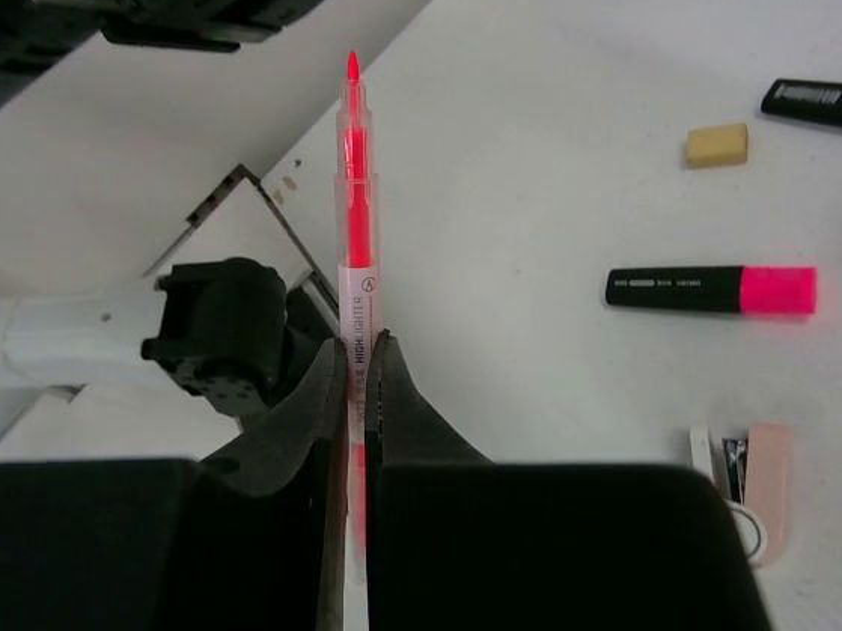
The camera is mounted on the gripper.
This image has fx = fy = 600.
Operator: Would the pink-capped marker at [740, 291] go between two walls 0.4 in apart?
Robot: no
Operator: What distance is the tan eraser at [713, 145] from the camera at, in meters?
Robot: roughly 0.360 m
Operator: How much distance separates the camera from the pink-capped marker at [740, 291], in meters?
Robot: roughly 0.310 m
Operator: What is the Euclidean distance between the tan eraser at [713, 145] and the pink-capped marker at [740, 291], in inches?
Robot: roughly 4.0 in
